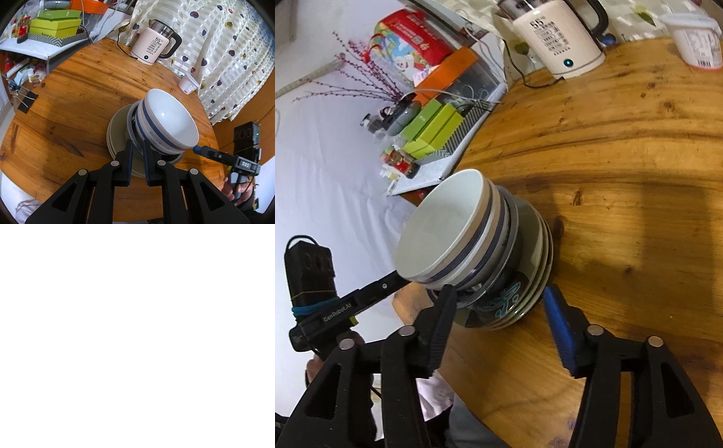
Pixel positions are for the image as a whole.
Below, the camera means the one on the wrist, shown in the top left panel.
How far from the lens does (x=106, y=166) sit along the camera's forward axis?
7.3 centimetres

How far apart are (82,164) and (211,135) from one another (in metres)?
0.579

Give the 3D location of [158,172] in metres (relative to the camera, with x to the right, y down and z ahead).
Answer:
(0.018, 0.044, 0.073)

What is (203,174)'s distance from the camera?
0.858 ft

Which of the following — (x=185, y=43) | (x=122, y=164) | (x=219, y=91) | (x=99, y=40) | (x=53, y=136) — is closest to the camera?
(x=122, y=164)

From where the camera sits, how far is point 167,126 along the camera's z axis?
0.180m

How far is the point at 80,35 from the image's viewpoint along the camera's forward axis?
33.0cm

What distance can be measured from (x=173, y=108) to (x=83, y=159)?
180 mm

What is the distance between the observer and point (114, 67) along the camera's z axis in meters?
0.336

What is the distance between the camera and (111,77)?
0.965 ft

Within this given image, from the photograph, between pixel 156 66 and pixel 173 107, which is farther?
pixel 156 66

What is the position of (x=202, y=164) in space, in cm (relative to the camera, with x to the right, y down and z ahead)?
(23.2, 16.9, 28.9)

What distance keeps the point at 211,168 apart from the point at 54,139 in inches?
19.66

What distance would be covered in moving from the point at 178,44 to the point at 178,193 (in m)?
0.632

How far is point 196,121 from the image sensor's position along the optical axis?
42.7 cm

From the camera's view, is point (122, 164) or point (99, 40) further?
point (99, 40)

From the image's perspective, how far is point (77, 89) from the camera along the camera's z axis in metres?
0.212
